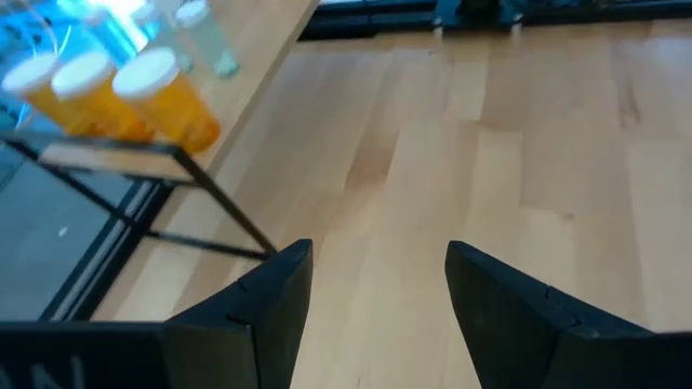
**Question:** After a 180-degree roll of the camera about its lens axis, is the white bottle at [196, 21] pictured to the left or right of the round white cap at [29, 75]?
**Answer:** Left.

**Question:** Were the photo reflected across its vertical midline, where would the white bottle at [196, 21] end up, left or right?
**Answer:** Right.

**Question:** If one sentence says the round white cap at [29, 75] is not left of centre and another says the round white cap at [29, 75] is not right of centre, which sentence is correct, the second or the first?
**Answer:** The second.

